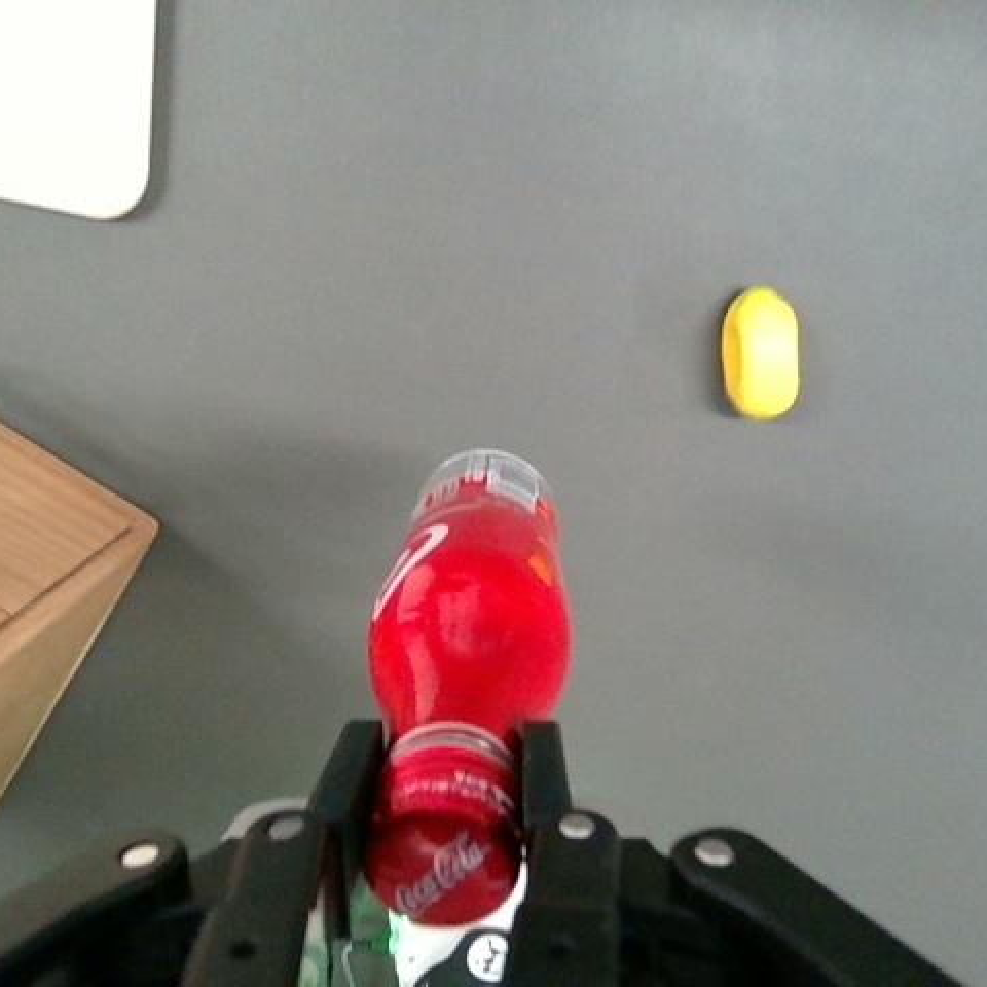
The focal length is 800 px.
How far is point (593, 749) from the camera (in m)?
0.665
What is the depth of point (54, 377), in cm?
56.5
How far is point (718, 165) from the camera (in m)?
0.509
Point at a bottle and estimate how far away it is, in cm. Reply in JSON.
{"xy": [469, 638], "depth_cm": 16.7}
